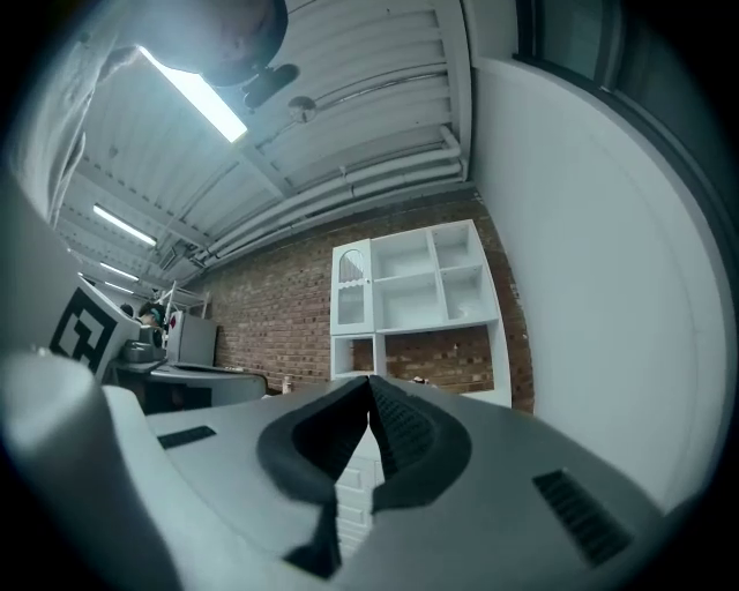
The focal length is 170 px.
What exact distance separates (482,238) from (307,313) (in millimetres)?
1639

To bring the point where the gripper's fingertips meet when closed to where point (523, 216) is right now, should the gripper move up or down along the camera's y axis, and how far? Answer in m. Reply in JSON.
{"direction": "up", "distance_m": 0.526}

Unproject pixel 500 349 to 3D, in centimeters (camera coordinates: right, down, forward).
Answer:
(69.9, 29.3, 77.4)

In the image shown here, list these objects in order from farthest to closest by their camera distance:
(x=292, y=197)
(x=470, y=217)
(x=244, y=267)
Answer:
1. (x=244, y=267)
2. (x=292, y=197)
3. (x=470, y=217)

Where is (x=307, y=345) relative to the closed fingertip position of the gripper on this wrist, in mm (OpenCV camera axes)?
(-523, 404, 1354)

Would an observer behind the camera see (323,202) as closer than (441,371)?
No

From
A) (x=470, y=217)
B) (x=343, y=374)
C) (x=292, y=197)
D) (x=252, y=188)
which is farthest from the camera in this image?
(x=252, y=188)

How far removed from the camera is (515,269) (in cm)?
103.1

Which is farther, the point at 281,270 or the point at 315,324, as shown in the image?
the point at 281,270

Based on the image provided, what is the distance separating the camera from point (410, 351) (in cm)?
116.9

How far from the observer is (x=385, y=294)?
1.286m

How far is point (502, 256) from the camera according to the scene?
114.0cm

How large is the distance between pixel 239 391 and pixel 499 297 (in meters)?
1.413

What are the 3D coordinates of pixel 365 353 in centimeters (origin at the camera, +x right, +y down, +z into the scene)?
(-2.0, 44.9, 126.8)

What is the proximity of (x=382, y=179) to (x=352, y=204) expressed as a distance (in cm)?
38.9

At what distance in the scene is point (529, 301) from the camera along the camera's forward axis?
0.900m

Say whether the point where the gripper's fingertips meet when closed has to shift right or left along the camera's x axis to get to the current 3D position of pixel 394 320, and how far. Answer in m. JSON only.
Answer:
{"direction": "right", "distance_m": 0.190}

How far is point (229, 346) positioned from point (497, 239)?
308.5 centimetres

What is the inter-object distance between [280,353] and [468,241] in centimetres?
184.6

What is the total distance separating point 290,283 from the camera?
69.25 inches

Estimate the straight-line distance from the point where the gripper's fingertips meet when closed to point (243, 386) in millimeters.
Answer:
102

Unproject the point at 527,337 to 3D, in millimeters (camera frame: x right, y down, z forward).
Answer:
(1076, 298, 928)

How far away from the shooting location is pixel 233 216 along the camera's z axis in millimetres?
2019

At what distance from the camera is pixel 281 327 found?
162.6 centimetres

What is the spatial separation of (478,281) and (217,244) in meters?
3.002

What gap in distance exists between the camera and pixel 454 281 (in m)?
1.097

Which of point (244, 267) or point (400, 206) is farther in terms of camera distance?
point (244, 267)
